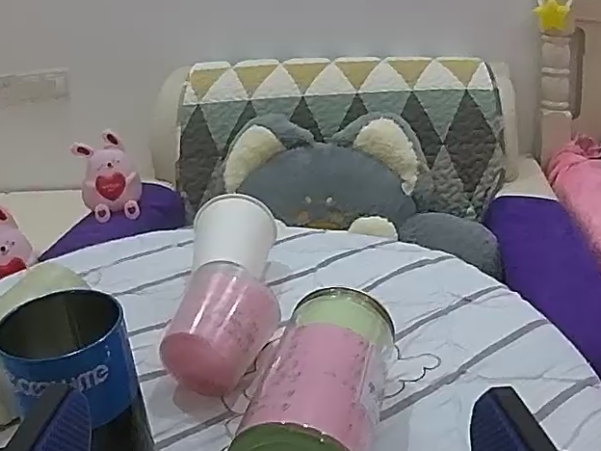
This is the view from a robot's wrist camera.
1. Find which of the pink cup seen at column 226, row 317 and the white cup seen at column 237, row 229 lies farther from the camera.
the white cup
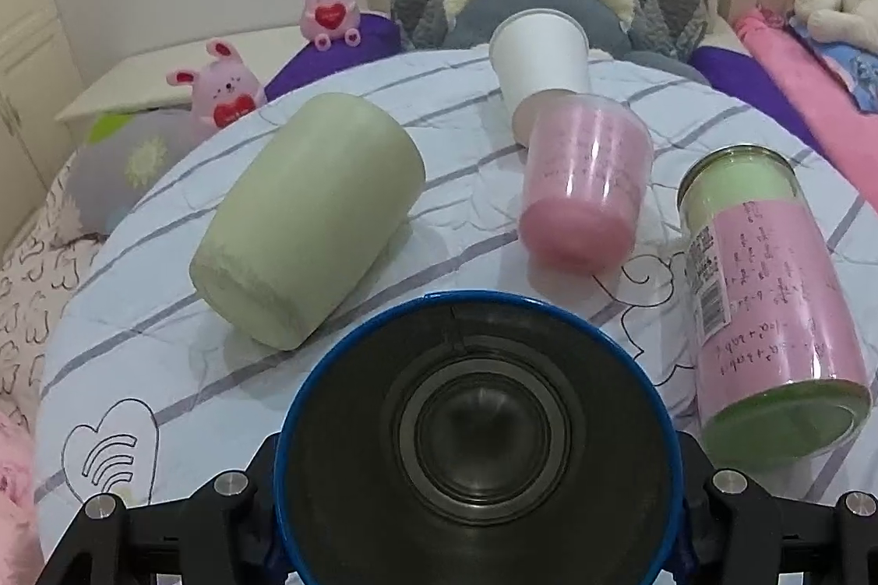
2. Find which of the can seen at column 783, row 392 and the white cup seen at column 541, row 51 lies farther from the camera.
the white cup
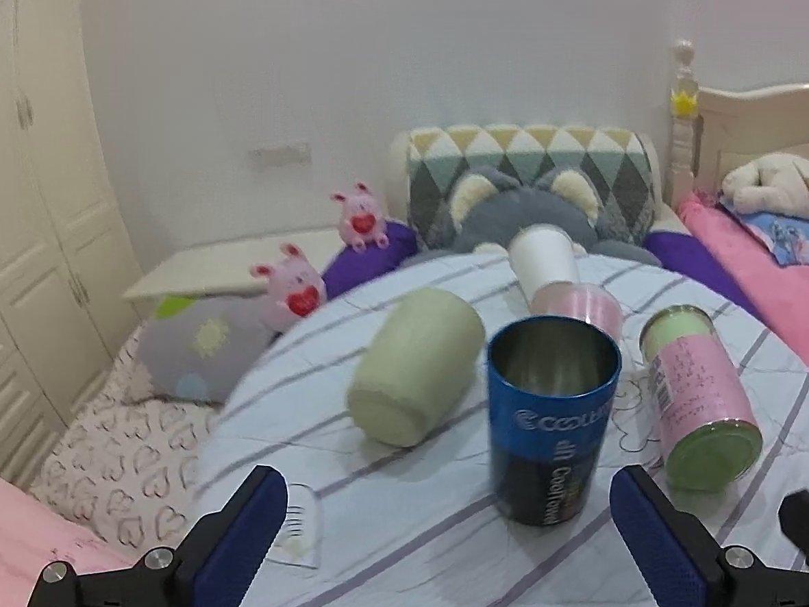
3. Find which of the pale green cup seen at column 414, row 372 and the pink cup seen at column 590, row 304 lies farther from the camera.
the pink cup
